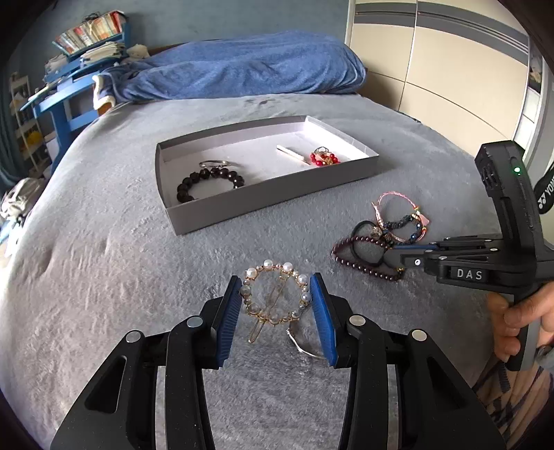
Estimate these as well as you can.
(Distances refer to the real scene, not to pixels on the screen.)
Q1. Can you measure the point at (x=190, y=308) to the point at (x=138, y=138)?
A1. 17.9 inches

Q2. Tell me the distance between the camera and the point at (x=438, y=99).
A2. 34.9 inches

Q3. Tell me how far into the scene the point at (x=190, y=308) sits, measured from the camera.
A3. 5.7 inches

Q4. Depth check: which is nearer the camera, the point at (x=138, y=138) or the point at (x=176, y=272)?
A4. The point at (x=176, y=272)

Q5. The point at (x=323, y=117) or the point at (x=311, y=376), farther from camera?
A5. The point at (x=323, y=117)

